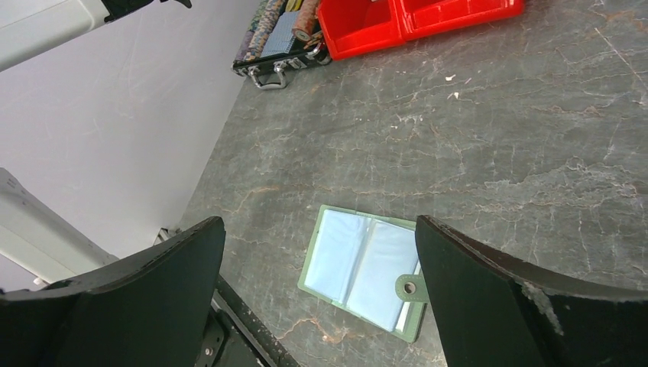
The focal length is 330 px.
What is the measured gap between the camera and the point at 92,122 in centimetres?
62.0

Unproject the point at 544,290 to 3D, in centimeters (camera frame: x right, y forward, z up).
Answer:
(4.6, 6.7, -2.2)

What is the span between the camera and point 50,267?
363 millimetres

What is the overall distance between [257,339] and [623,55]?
464 mm

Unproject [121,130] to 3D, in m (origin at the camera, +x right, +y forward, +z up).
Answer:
(-0.400, 0.653, 0.109)

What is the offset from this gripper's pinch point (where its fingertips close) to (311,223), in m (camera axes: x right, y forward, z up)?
(-0.013, 0.273, -0.032)

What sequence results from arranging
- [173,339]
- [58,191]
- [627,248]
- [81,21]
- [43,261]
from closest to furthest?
[173,339] < [627,248] < [81,21] < [43,261] < [58,191]

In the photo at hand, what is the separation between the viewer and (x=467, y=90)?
331 mm

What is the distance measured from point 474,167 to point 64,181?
2.303ft

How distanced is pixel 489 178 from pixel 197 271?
0.26 meters

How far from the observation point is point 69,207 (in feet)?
2.08

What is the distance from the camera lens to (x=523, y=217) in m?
0.26

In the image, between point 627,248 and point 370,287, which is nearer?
point 627,248

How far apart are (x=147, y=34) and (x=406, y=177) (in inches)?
23.31

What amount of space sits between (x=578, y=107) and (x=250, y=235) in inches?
16.71

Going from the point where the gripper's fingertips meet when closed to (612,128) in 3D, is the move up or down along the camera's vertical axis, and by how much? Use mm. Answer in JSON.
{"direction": "up", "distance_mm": 58}

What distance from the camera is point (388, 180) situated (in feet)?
1.19

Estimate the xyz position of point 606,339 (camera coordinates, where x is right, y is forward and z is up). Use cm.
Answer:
(4.6, 5.3, -2.5)

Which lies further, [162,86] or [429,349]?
[162,86]

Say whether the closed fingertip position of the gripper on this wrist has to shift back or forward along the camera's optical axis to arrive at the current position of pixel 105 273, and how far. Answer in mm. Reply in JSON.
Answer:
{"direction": "back", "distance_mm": 66}

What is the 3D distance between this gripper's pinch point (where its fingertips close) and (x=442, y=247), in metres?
0.06

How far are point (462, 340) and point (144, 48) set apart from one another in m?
0.74

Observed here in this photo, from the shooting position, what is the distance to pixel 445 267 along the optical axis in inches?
4.52

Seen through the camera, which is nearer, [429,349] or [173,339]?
[173,339]

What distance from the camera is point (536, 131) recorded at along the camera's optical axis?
0.892 ft

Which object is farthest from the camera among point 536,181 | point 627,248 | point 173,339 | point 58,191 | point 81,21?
point 58,191

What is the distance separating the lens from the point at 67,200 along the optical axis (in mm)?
628
